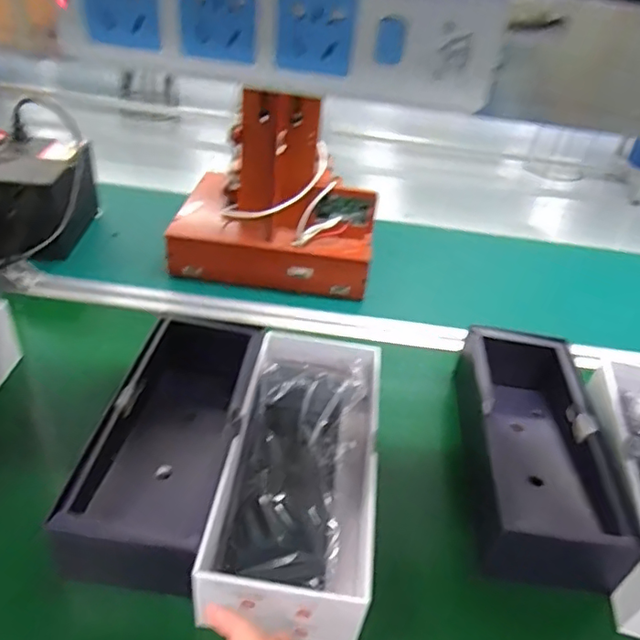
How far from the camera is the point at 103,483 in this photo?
43.9 centimetres

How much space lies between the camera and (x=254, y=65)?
24.4 cm

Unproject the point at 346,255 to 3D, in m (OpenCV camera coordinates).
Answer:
(0.036, -0.085, 0.725)

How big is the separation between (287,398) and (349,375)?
7.0 centimetres

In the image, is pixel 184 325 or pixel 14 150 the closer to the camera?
pixel 184 325

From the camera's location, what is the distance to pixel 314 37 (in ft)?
0.779

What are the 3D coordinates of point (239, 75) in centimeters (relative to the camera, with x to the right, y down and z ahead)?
(-3.6, -11.0, 24.8)

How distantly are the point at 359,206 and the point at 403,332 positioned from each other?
17.9 centimetres

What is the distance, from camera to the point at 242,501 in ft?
1.466

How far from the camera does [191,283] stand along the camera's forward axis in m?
0.764

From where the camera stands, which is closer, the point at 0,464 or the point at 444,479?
the point at 0,464

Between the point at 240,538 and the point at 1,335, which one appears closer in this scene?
the point at 240,538

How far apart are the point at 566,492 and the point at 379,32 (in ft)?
1.428

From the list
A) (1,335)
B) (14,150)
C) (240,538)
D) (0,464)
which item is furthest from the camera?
(14,150)

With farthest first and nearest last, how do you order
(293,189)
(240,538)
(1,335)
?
(293,189) > (1,335) > (240,538)

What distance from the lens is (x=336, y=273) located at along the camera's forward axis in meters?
0.730

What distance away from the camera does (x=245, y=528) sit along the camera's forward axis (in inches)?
17.25

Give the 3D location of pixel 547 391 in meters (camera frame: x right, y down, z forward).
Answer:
(0.252, 0.080, 0.611)

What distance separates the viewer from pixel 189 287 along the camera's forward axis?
764 millimetres

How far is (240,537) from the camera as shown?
433mm

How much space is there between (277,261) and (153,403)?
0.888 ft

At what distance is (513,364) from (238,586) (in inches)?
16.61

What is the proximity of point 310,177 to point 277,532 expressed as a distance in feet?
1.471
